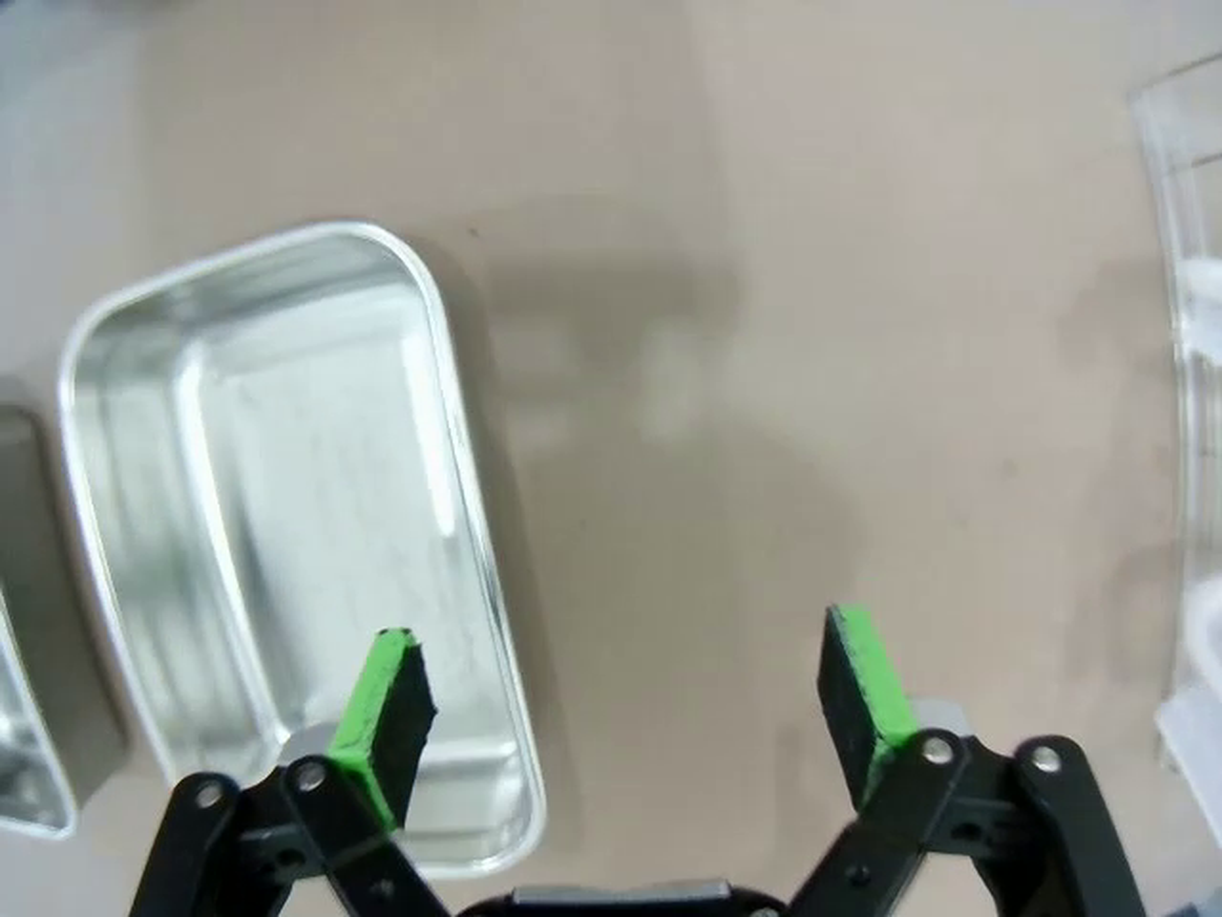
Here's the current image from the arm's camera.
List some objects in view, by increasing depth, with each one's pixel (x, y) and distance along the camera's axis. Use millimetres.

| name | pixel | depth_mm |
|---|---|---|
| silver metal tray | [60, 732] | 191 |
| silver metal tray | [272, 470] | 219 |

